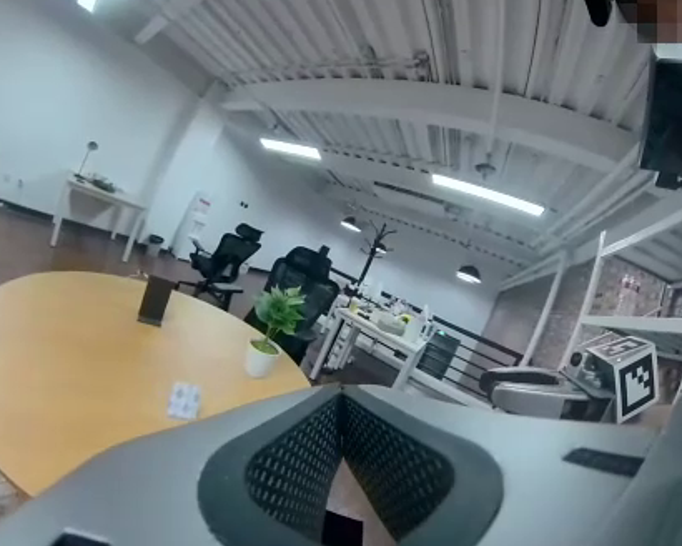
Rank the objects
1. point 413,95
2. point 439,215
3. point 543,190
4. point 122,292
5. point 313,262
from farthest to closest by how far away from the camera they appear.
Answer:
1. point 439,215
2. point 543,190
3. point 413,95
4. point 313,262
5. point 122,292

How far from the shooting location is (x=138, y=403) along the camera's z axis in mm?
425

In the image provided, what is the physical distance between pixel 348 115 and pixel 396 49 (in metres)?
1.521

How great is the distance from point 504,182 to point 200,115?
15.414 feet

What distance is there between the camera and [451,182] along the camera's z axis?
2.499 m

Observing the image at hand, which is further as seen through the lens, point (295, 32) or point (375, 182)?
point (375, 182)

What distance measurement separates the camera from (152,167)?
3.174 meters

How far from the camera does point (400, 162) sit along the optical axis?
381.5cm

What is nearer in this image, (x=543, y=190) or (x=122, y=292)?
(x=122, y=292)

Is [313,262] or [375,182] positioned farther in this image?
[375,182]

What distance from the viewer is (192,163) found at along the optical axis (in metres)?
3.553

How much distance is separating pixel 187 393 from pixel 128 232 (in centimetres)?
421.7

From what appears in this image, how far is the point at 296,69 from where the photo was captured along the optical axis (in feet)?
8.016

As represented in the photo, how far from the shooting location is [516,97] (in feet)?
5.196

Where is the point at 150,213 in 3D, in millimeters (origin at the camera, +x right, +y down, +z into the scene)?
(-2999, -885, 3323)

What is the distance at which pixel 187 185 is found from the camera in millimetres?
3669

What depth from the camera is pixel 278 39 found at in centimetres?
199.5

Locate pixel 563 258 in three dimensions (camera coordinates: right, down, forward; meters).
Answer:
(3.235, -0.151, 2.963)

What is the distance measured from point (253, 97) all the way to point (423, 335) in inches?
138.63

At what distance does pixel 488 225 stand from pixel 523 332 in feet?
6.829

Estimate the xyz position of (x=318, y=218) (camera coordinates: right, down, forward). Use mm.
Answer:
(-502, -1202, 5460)

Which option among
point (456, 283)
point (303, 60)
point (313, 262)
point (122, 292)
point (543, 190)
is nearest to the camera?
point (122, 292)

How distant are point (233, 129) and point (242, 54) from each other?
1.763 metres
